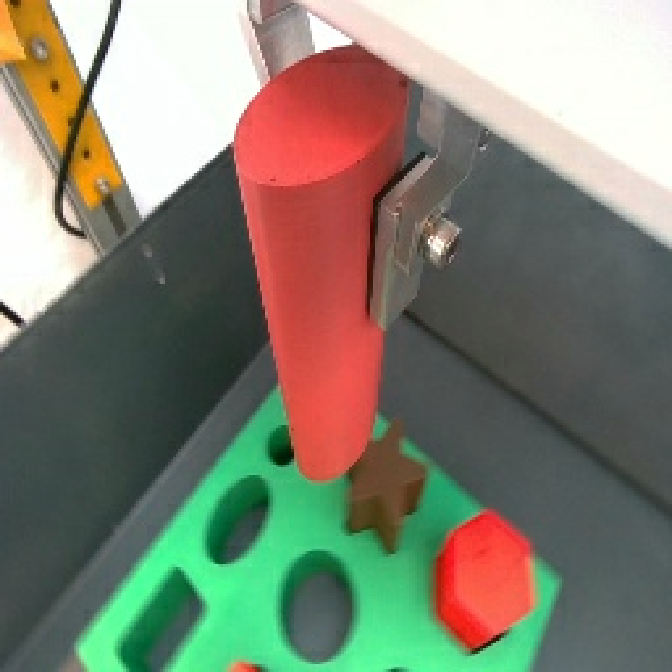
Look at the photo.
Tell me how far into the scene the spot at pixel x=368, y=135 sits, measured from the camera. Close to 103 mm.
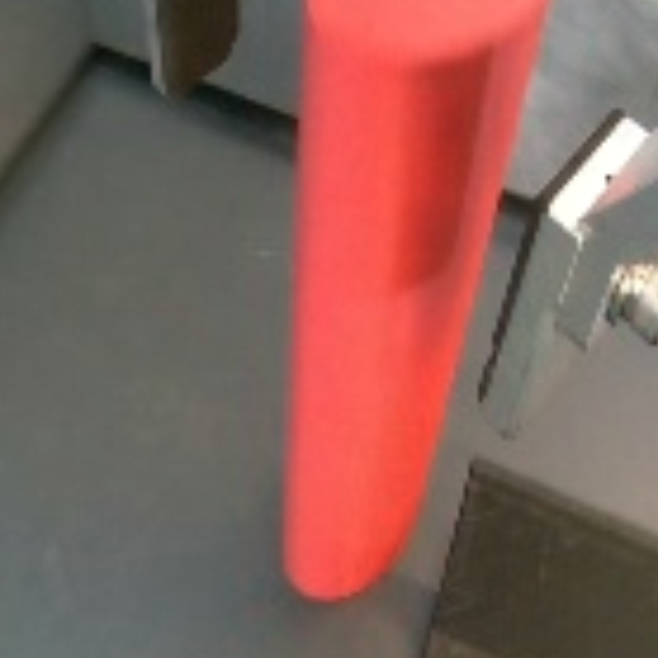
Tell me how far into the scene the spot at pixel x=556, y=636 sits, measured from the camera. Close to 215 mm.
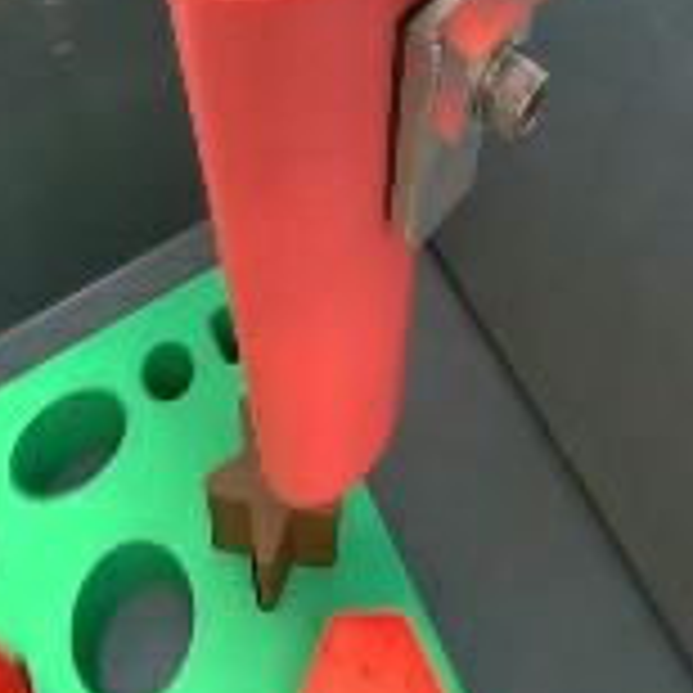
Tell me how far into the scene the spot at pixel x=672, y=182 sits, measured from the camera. Close to 362 mm.
